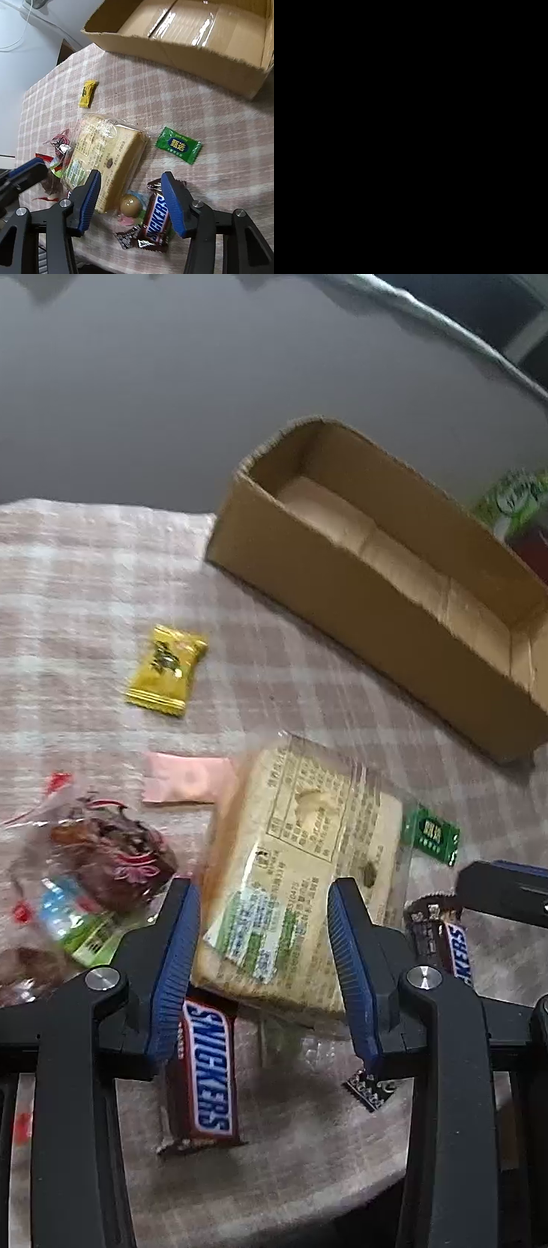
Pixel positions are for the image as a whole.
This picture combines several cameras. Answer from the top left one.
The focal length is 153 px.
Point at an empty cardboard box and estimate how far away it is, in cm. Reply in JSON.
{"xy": [190, 23], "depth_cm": 16.5}
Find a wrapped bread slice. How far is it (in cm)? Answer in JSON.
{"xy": [103, 157], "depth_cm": 16.6}
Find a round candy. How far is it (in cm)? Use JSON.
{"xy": [128, 205], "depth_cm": 16.0}
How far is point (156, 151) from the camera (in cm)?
17.2
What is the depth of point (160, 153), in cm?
16.9
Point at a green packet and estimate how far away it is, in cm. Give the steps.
Pixel: (178, 145)
Endpoints: (174, 154), (183, 135)
Size in the image = sqrt((183 - 174)**2 + (154 - 135)**2) = 21 px
True size ~ 2.2 cm
Depth = focal length * true size / size in the image = 153 * 2.2 / 21 = 16.0 cm
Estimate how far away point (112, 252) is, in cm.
17.1
